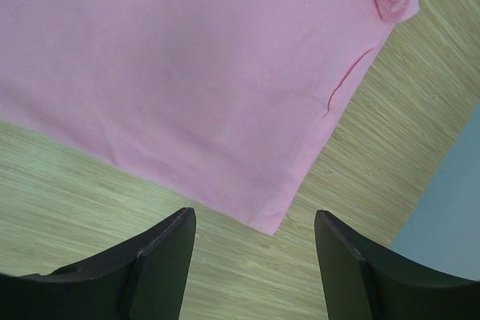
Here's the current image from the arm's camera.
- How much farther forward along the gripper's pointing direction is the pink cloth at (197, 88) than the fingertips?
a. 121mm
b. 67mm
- a
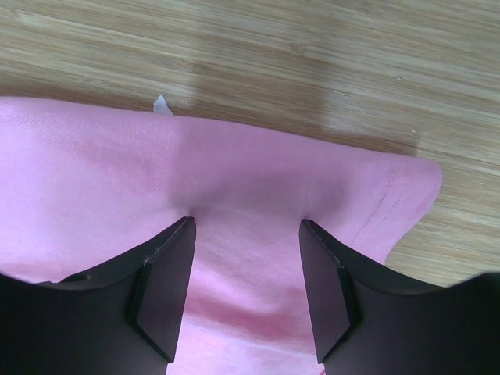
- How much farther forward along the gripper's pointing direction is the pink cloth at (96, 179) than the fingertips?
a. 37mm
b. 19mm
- b
